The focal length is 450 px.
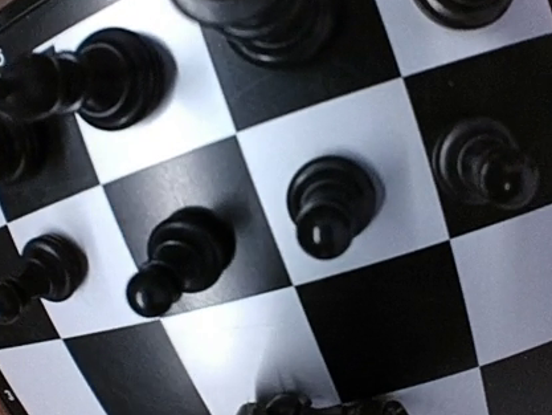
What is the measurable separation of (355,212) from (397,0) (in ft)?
0.123

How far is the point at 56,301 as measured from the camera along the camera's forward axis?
0.094m

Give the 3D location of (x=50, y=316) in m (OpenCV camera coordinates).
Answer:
(-0.057, 0.028, 0.102)

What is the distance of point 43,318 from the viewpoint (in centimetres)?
10.2

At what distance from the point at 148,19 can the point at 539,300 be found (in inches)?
3.77

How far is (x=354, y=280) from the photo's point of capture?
8.5 cm

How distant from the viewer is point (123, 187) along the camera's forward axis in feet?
0.289

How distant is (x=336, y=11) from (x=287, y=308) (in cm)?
5.7

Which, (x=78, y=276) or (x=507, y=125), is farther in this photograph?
(x=78, y=276)

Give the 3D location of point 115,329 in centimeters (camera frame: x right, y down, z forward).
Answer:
(-3.8, 2.9, 9.9)

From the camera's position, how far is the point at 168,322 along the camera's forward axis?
3.75 inches

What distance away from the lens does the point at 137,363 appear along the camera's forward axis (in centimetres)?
10.0

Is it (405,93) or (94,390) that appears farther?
(94,390)

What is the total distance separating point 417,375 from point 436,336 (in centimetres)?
1.1

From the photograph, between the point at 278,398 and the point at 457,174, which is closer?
the point at 457,174

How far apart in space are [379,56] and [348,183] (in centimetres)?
2.3

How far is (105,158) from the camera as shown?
0.087 meters

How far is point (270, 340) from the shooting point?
0.302 feet

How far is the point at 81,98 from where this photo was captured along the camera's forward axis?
2.54 inches

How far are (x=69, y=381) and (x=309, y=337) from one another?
0.068 metres

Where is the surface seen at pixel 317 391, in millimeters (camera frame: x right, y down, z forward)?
(9, 41, 94)
